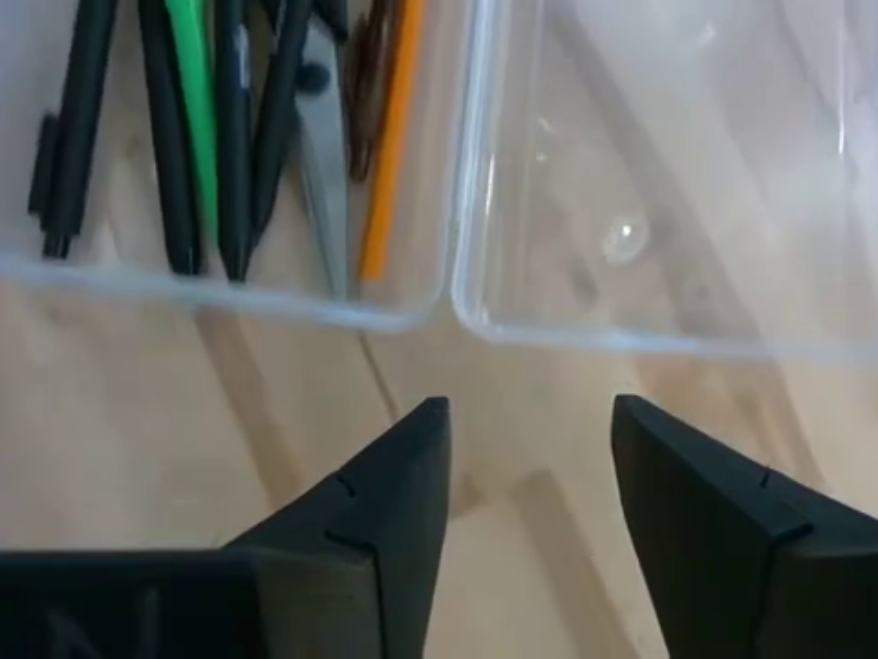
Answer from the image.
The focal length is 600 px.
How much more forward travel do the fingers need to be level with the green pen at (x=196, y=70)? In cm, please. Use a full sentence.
The forward offset of the green pen at (x=196, y=70) from the gripper's fingertips along the gripper's pointing direction is 10.2 cm.
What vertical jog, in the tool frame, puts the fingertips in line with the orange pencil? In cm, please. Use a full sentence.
The vertical component of the orange pencil's offset from the gripper axis, in the wrist image, is 2.8 cm up.
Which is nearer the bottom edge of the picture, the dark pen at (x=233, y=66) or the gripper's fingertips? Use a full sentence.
The gripper's fingertips are nearer the bottom of the picture than the dark pen at (x=233, y=66).
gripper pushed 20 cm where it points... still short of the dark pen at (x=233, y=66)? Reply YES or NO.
NO
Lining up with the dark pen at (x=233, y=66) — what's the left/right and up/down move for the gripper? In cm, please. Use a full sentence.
To line the gripper up with the dark pen at (x=233, y=66), it should move 9.1 cm left and 6.8 cm up.
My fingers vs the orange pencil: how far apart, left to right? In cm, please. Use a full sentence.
Measured sideways from the fingers, the position of the orange pencil is 4.7 cm left.
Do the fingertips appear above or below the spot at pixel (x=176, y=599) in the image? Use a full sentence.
The fingertips appear above the spot at pixel (x=176, y=599) in the image.
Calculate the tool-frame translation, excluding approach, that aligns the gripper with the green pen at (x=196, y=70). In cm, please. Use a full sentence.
To line the gripper up with the green pen at (x=196, y=70) in its own frame, it should move 10.2 cm left and 6.7 cm up.
